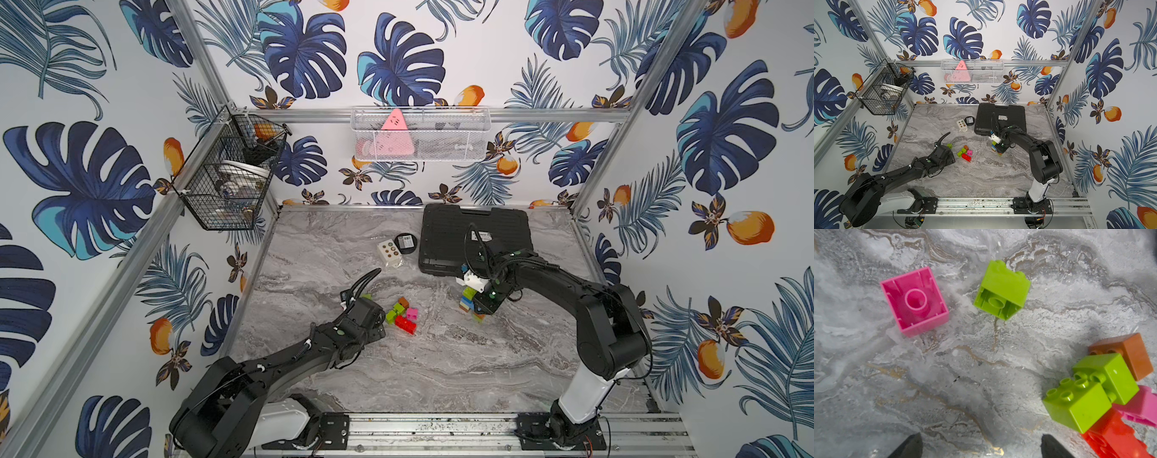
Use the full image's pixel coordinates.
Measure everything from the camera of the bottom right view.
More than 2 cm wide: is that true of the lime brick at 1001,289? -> Yes
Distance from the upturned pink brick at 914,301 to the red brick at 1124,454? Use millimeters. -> 178 mm
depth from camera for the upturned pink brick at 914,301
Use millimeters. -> 105 mm
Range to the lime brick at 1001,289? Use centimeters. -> 10.3 cm
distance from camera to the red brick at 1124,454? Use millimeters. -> 112 mm
